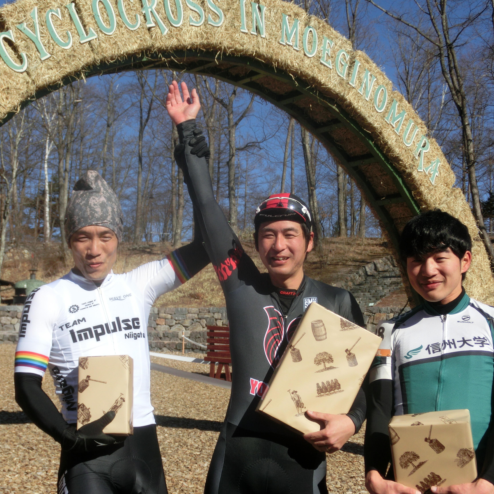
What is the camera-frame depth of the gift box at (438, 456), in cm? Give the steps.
Opposite edges: (392, 456), (473, 446)
Actual span across the line of sight ≈ 21.9 cm
Span in pixels = √((473 − 392)² + (456 − 446)²) = 82 px
Focal length ≈ 890 px
Distance from the camera = focal length × actual span ÷ span in pixels = 890 × 21.9 ÷ 82 = 237.7 cm
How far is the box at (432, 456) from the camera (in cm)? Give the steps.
Opposite edges: (391, 456), (473, 445)
Actual span across the line of sight ≈ 21.8 cm
Span in pixels = √((473 − 391)² + (456 − 445)²) = 83 px
Distance from the camera = focal length × actual span ÷ span in pixels = 890 × 21.8 ÷ 83 = 233.8 cm
